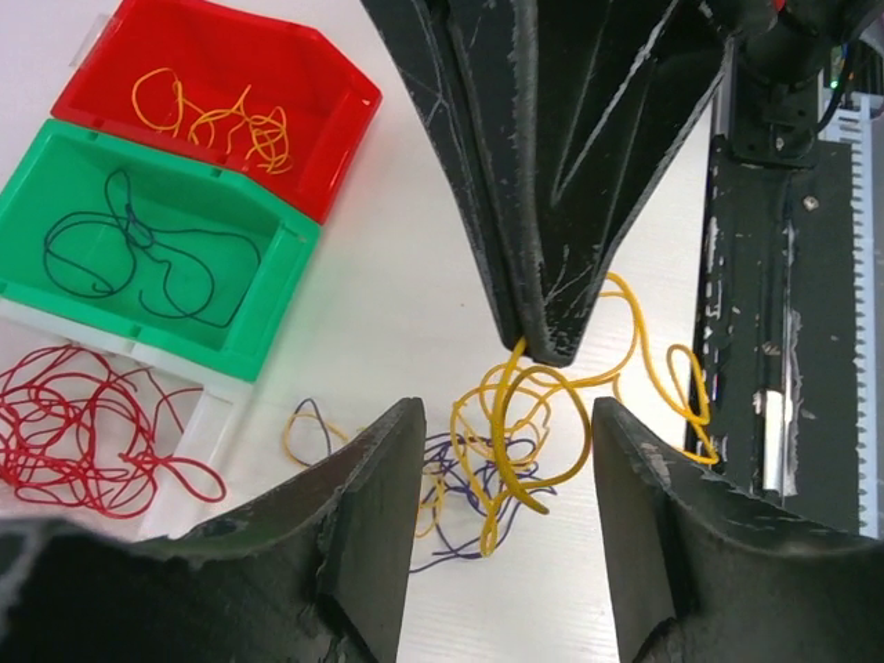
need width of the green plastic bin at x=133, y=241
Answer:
12.0 centimetres
